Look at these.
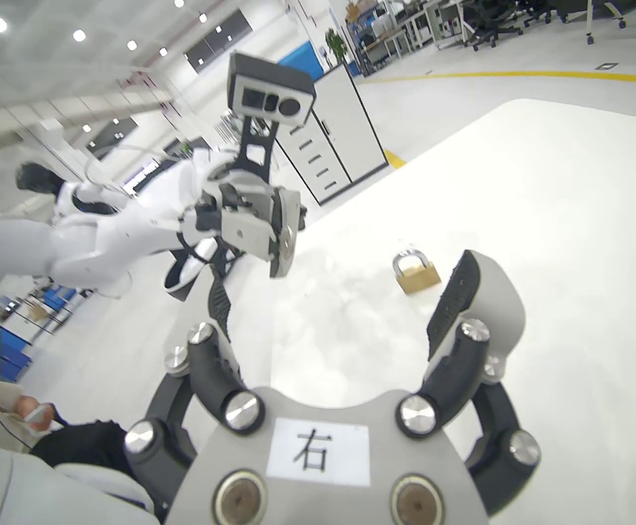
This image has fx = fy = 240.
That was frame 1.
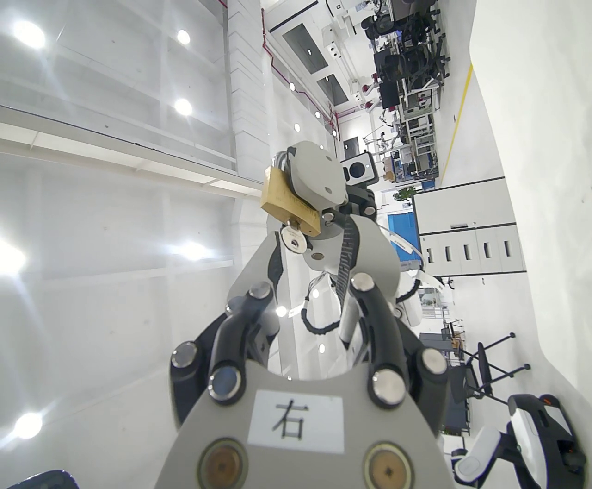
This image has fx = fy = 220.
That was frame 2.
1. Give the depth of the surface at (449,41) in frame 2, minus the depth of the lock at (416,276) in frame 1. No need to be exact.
9 feet.
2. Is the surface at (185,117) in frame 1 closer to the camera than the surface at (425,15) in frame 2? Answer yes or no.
No.
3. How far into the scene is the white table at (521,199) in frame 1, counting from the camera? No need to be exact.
1 foot.
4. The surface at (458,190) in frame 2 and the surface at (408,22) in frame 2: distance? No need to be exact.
12 feet.
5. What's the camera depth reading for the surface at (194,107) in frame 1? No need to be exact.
19 feet.
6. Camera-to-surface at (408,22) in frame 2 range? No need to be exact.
11 feet.
